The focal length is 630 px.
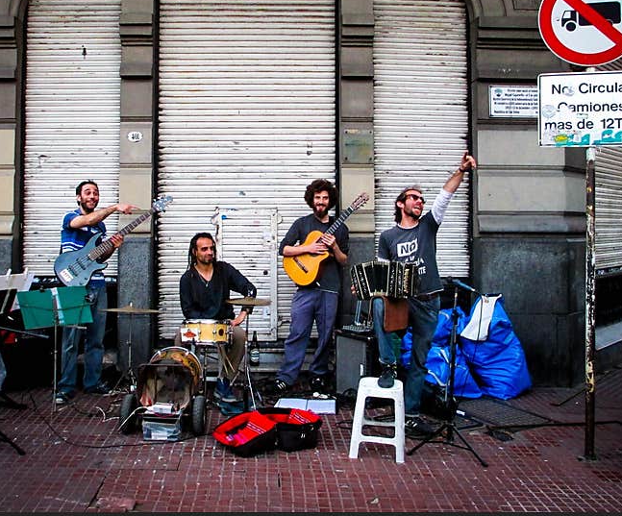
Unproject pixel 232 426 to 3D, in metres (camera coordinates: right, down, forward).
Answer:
(-0.67, 1.42, 5.40)

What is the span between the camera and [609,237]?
380 inches

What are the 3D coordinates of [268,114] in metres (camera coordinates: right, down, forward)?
(-0.54, -1.81, 7.90)

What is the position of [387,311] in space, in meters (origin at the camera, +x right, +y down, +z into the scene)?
(0.70, 0.49, 5.86)

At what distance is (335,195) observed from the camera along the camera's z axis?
7.28m

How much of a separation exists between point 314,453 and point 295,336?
74.1 inches

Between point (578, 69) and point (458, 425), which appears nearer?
point (458, 425)

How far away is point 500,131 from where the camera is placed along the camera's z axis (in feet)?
25.5

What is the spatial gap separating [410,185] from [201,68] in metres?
3.03

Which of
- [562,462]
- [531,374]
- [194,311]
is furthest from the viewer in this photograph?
[531,374]

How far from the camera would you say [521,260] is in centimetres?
770

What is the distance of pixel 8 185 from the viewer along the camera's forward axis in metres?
7.49

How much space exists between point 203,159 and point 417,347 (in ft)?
11.7

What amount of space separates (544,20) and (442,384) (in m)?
3.71

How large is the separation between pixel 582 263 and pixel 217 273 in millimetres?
4434

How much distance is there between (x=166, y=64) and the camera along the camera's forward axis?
7783mm

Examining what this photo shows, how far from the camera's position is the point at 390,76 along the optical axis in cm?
798

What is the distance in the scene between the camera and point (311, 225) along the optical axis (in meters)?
7.14

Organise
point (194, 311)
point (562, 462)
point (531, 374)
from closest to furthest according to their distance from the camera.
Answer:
point (562, 462) < point (194, 311) < point (531, 374)

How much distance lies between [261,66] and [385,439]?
4.90 metres

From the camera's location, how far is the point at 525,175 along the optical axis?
306 inches

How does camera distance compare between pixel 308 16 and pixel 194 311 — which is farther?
pixel 308 16

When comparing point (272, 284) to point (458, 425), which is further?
point (272, 284)
